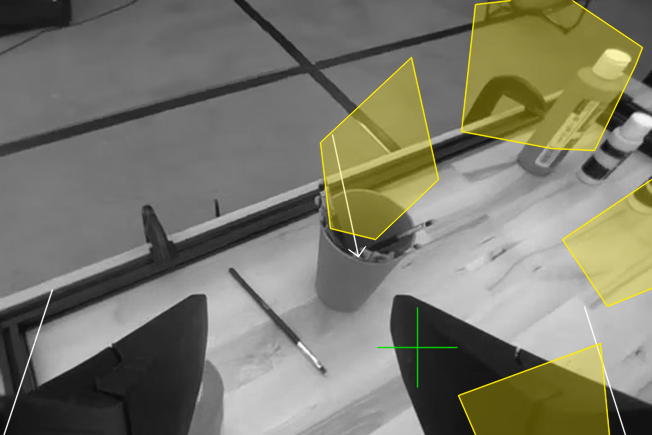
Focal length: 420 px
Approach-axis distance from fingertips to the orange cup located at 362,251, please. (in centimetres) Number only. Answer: 19.7
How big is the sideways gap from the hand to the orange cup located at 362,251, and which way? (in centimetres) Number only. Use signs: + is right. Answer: 5.9
